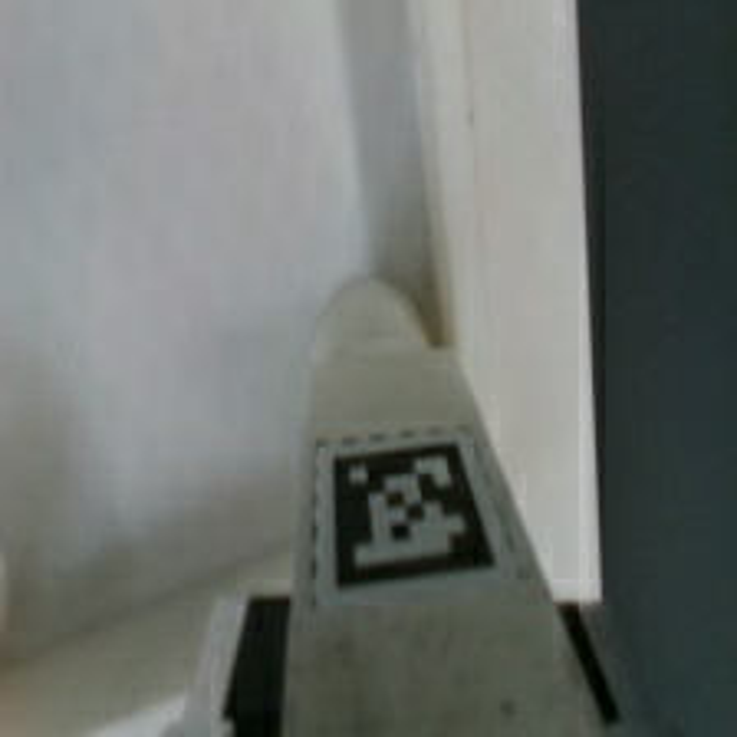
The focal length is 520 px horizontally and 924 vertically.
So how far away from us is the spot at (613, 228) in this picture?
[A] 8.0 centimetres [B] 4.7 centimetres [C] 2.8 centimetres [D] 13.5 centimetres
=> [D] 13.5 centimetres
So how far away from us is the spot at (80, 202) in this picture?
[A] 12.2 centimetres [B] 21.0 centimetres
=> [A] 12.2 centimetres
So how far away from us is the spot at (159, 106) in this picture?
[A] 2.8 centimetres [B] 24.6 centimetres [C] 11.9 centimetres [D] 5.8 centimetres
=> [C] 11.9 centimetres
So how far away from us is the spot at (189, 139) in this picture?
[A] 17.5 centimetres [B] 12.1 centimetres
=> [B] 12.1 centimetres
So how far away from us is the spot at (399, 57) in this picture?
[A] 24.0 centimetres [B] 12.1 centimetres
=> [B] 12.1 centimetres
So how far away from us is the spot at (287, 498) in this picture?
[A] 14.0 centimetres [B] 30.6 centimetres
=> [A] 14.0 centimetres
